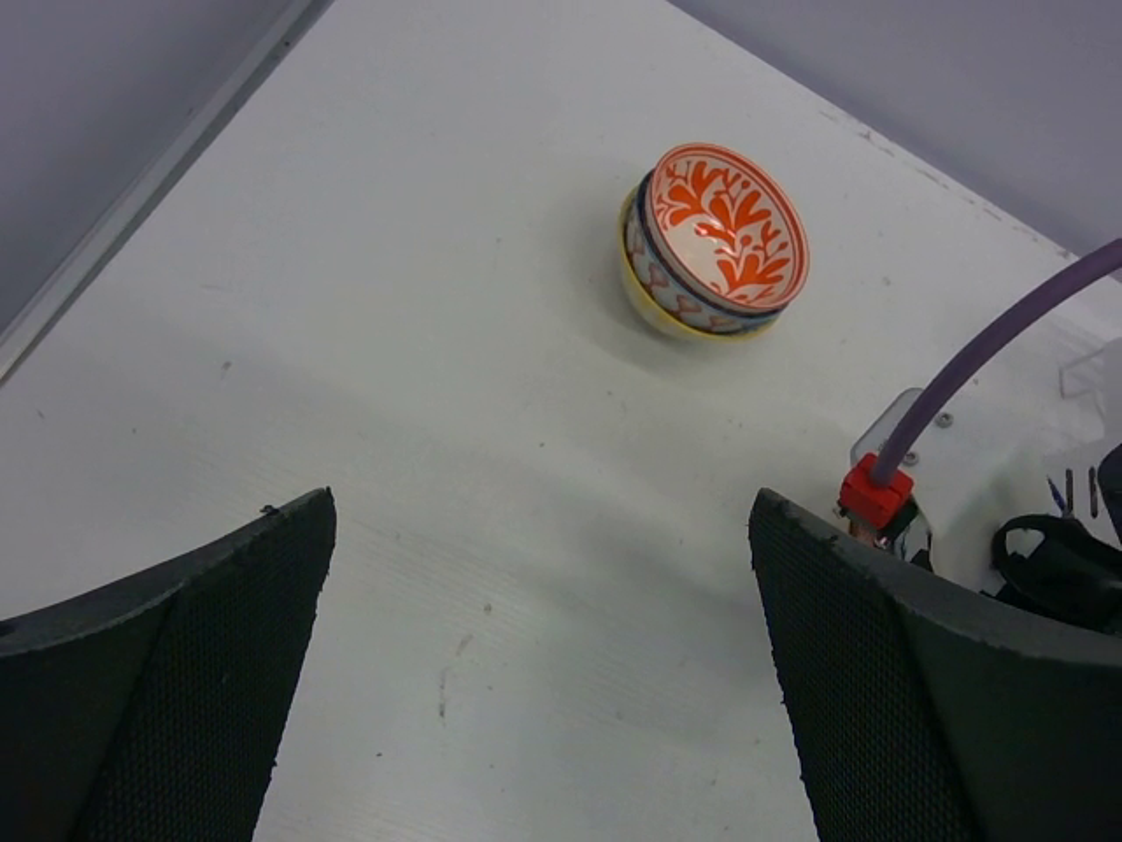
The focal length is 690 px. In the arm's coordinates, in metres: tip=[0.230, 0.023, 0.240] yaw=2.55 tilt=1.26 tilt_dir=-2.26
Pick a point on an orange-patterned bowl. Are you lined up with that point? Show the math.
Orange-patterned bowl: pixel (726, 227)
Spot straight below the gripper: (412, 643)
Error right in the picture ≈ 0.176 m
Error up in the picture ≈ 0.267 m
Picture right, in the arm's axes = (cos(yaw), sin(yaw)) = (cos(2.55), sin(2.55)) = (-0.830, 0.558)
Picture up, in the arm's axes = (-sin(yaw), cos(yaw)) = (-0.558, -0.830)
Move = error right × picture right + error up × picture up = 0.176 × (-0.830, 0.558) + 0.267 × (-0.558, -0.830) = (-0.295, -0.123) m
New position = tip + move = (0.230, 0.023) + (-0.295, -0.123) = (-0.065, -0.100) m
Distance to move = √((-0.295)² + (-0.123)²) = 0.320 m
Lined up (within 0.02 m)? 0.320 ≥ 0.02, so no
